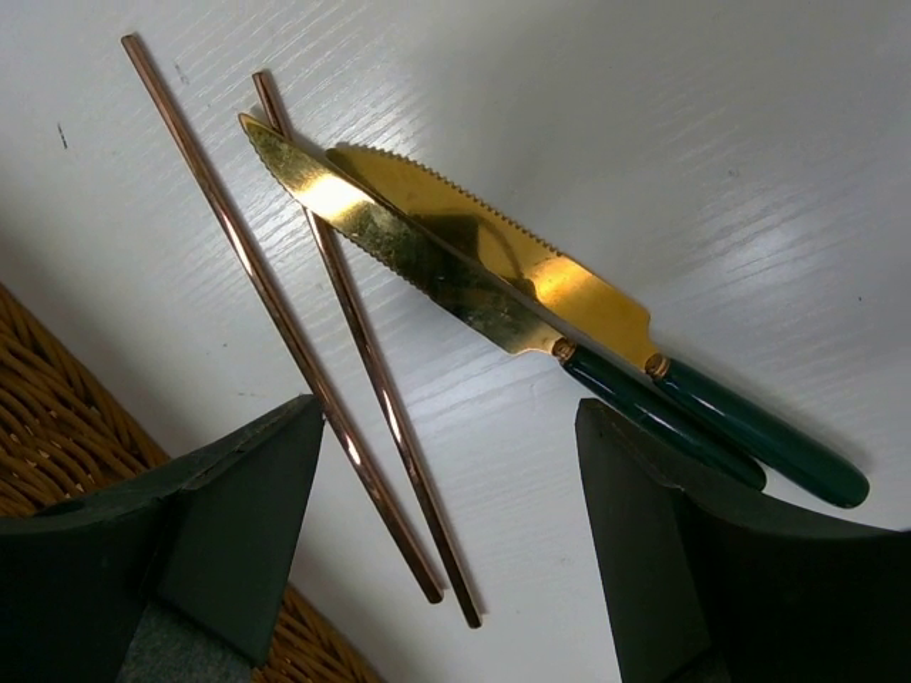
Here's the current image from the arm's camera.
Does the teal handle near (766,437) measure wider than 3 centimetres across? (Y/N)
N.
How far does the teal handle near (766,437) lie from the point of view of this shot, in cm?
17
